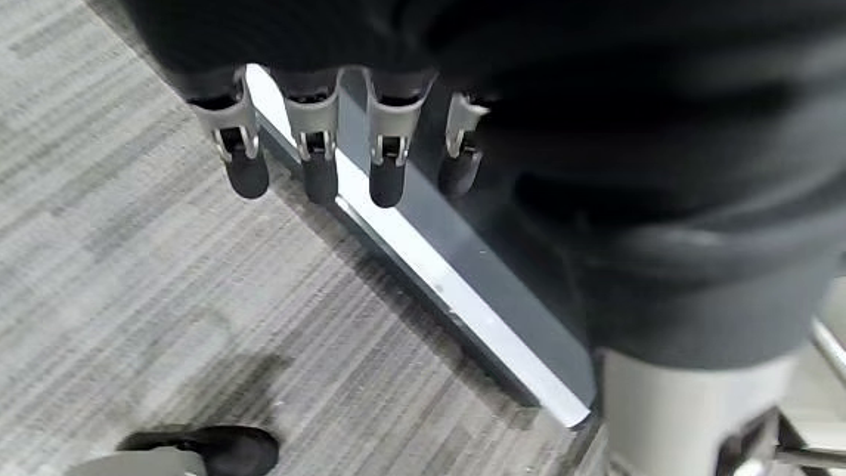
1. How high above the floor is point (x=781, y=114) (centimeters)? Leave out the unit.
61.2
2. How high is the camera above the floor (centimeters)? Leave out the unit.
63.2
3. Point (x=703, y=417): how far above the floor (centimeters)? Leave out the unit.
59.2
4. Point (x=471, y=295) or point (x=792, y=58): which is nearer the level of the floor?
point (x=471, y=295)
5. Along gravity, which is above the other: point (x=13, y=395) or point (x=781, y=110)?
point (x=781, y=110)
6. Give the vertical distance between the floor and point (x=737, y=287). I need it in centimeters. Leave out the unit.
60.3
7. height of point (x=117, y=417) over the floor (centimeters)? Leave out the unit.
0.0
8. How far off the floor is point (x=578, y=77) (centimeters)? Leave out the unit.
60.2
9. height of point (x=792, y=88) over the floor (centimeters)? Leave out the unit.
61.3
